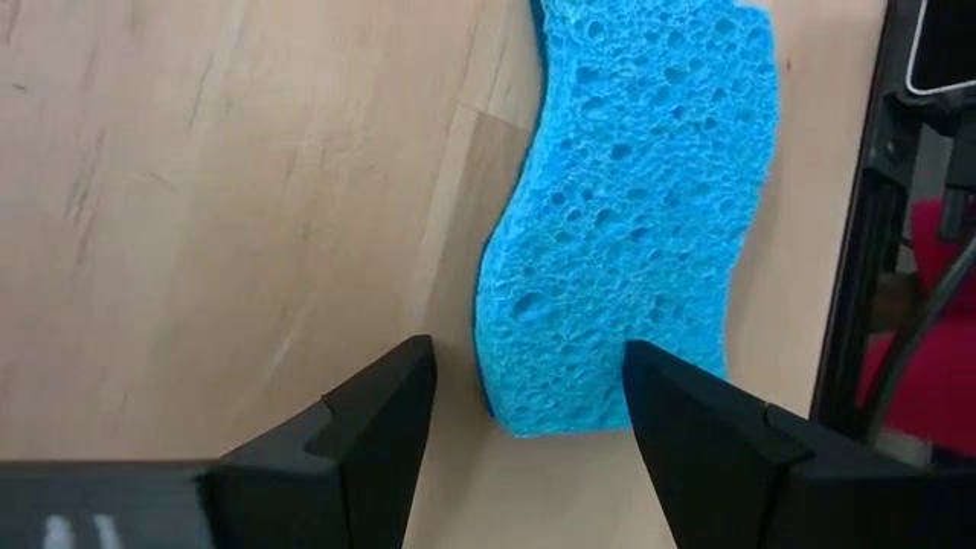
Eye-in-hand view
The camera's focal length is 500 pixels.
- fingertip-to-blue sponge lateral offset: 0.015 meters right
